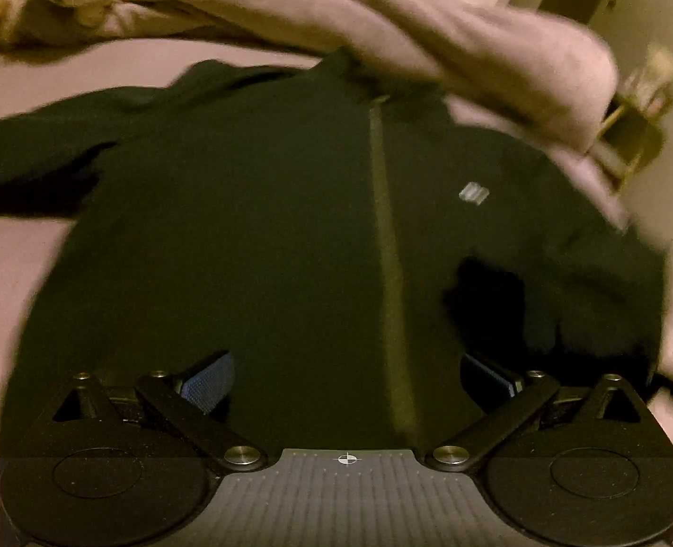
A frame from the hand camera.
nearer item, point (85, 404) vs point (140, 361): point (85, 404)
nearer to lens (point (363, 475) / point (287, 309)): point (363, 475)
point (500, 47) depth estimate (centimetres): 45.2
greater camera distance (point (377, 3), point (115, 353)): point (377, 3)
line length point (115, 353) to point (287, 309) (centimetres): 10.9
